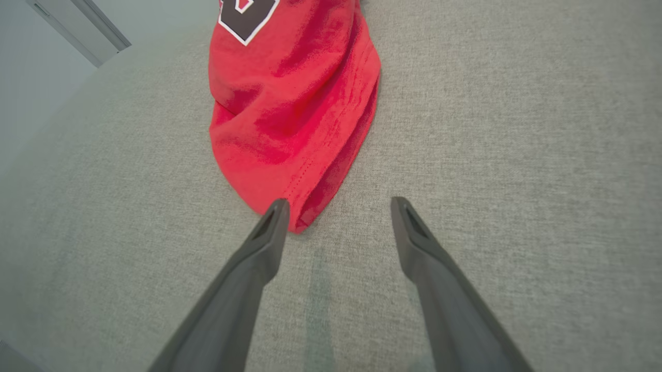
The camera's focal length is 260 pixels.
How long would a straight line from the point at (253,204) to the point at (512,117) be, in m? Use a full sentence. From the point at (253,204) to the point at (512,117) it is 0.155 metres.
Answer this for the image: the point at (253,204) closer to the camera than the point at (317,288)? no
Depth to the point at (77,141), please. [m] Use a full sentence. The point at (77,141) appears at a camera distance of 0.292 metres.
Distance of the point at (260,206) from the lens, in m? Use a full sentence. The z-distance from the camera to the point at (260,206) is 0.147 metres.
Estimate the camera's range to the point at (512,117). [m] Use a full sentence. The estimated depth of the point at (512,117) from the camera is 0.137 metres.
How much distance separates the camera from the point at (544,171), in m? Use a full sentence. The distance from the camera to the point at (544,171) is 0.119 metres.
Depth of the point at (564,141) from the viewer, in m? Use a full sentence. Relative to the camera, the point at (564,141) sits at a depth of 0.122 metres.
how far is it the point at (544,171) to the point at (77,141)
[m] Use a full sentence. The actual distance between the point at (544,171) and the point at (77,141) is close to 0.447 metres.
